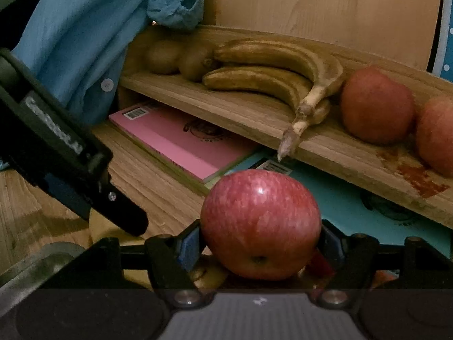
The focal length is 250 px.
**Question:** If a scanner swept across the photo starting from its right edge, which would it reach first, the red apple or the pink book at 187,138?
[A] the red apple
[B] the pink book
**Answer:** A

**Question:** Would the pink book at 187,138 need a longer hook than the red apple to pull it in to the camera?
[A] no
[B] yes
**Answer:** B

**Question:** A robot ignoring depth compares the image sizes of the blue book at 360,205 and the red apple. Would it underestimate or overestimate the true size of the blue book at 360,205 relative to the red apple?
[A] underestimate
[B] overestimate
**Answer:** A

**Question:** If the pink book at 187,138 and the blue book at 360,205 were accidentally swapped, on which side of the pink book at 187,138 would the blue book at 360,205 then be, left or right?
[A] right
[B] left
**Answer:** B

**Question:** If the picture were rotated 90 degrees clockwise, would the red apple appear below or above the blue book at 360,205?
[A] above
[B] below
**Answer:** A

